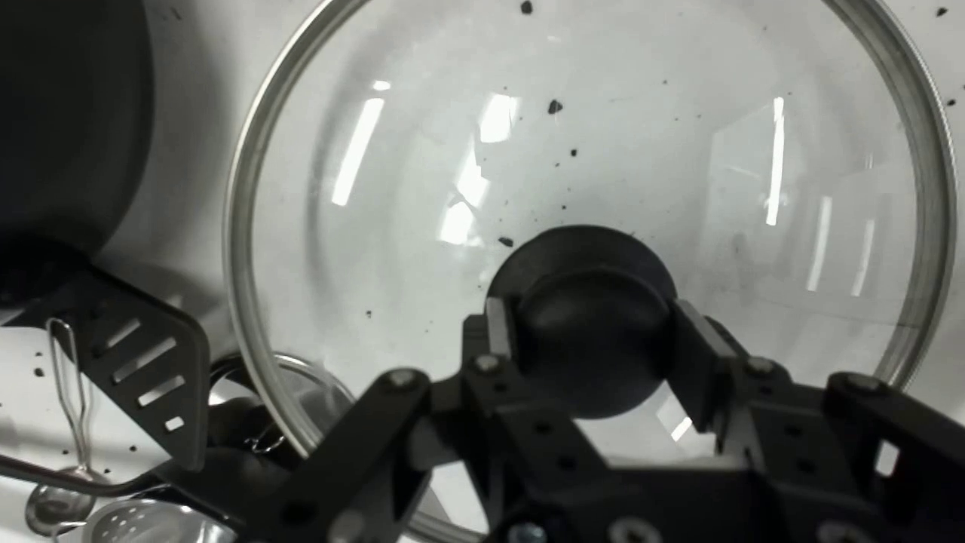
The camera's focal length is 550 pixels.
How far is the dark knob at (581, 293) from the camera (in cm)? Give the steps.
Physical span ~ 5.9 cm
Endpoints: (558, 227), (624, 412)
Span in pixels = sqrt((624 - 558)**2 + (412 - 227)**2) = 196 px
Distance from the camera = focal length * physical span / span in pixels = 550 * 5.9 / 196 = 16.6 cm
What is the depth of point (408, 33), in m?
0.221
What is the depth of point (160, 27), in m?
0.232
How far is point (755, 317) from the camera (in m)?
0.249
